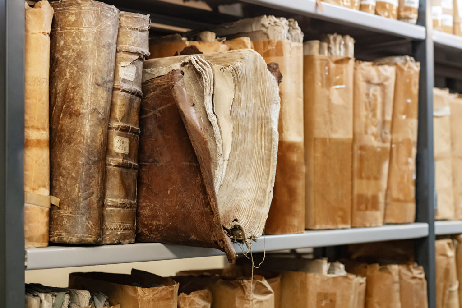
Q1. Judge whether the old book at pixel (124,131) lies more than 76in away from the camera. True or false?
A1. False

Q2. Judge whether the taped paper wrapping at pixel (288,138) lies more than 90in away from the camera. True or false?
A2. False

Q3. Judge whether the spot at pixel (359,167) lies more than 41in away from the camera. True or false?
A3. True

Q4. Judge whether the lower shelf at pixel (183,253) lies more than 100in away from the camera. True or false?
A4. False

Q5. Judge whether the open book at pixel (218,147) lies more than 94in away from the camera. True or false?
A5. False

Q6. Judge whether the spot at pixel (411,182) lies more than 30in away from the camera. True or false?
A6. True

